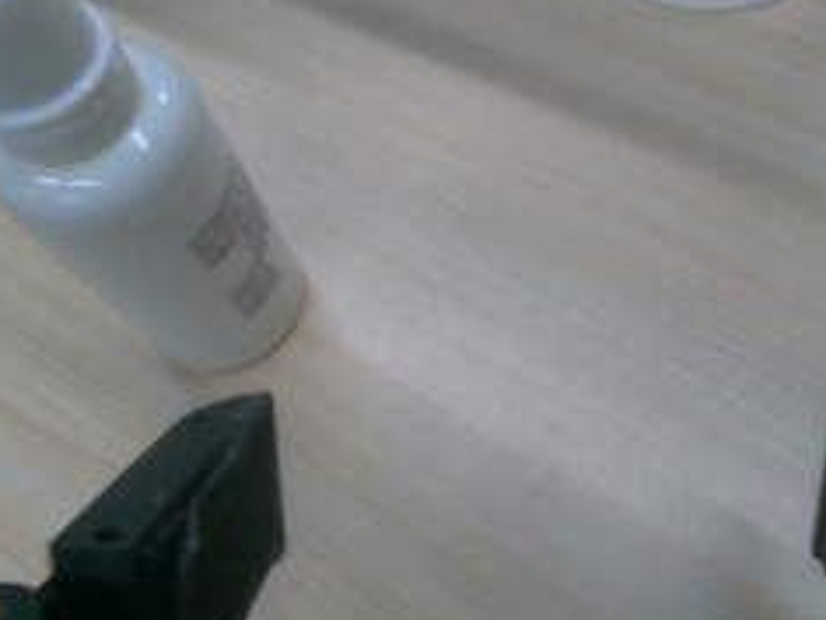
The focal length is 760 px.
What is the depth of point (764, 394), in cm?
13.3
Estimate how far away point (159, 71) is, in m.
0.099
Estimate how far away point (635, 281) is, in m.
0.143
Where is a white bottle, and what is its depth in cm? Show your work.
Location: (117, 173)
Opposite edges: (5, 201), (193, 92)
Size in pixels = √((193 − 5)² + (201 − 92)²) = 217 px
Physical size ≈ 2.8 cm
Depth = focal length × physical size / size in pixels = 760 × 2.8 / 217 = 9.8 cm
